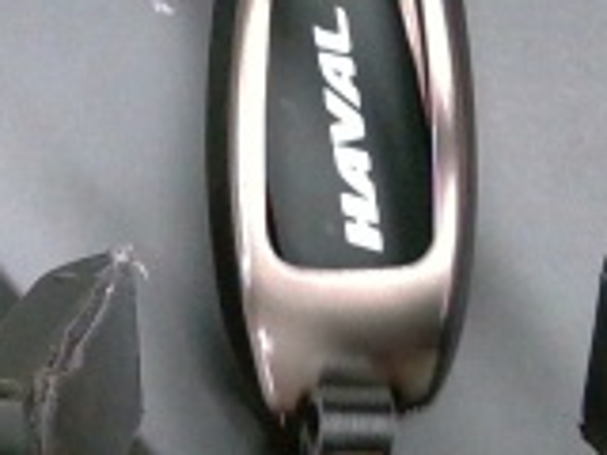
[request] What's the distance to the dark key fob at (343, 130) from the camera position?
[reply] I'd say 125 mm.
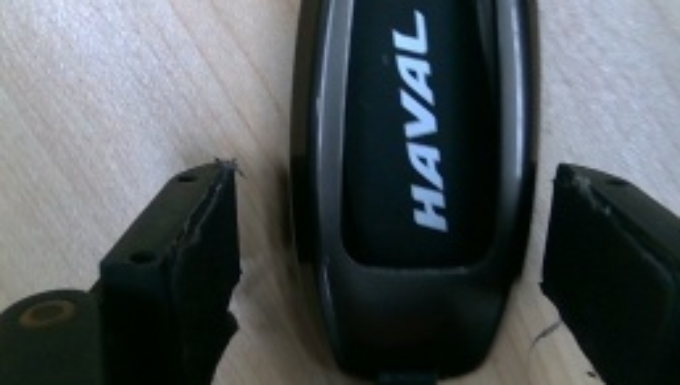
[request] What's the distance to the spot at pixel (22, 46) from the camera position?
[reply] I'd say 105 mm.
